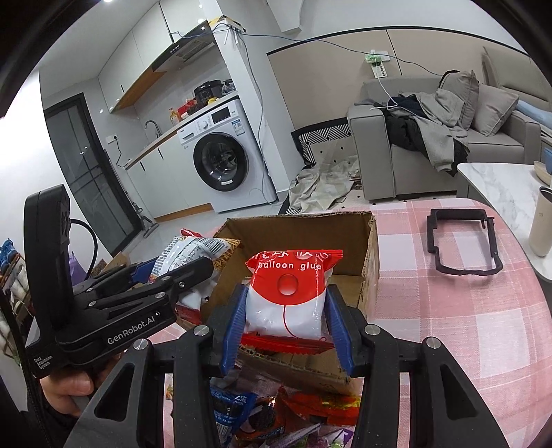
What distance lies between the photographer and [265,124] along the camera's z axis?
139.3cm

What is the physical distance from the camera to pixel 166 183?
6.688ft

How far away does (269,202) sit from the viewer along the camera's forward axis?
1828 millimetres

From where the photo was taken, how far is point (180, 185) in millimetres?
1990

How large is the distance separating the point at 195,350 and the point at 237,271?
0.847 ft

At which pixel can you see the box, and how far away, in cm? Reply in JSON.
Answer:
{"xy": [367, 272], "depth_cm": 15.2}

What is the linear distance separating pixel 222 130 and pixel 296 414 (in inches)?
66.92

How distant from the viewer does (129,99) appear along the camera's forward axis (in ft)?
5.687

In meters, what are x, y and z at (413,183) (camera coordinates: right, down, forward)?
(0.800, -0.339, 1.121)

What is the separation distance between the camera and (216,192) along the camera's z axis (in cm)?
190.9

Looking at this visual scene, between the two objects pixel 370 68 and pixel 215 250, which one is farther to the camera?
pixel 370 68

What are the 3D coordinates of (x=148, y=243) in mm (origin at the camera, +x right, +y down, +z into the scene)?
(-1632, 65, 2136)

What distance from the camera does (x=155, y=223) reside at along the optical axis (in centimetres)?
251.9

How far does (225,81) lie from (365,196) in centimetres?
145.5

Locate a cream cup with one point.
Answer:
(543,220)

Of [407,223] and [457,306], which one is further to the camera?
[407,223]

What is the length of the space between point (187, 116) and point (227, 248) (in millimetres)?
2031

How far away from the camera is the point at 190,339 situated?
0.067m

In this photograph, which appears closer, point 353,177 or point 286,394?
point 286,394
